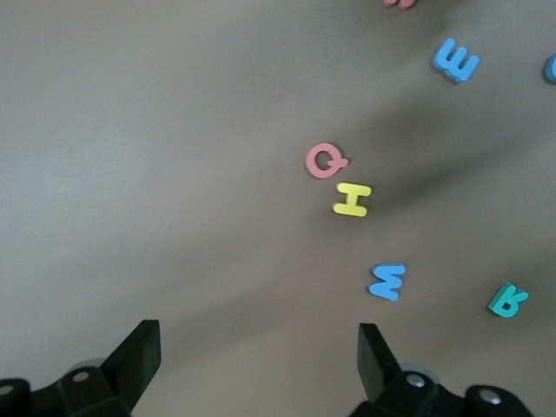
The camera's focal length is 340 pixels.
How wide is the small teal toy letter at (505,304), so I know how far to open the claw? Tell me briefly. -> Around 28 mm across.
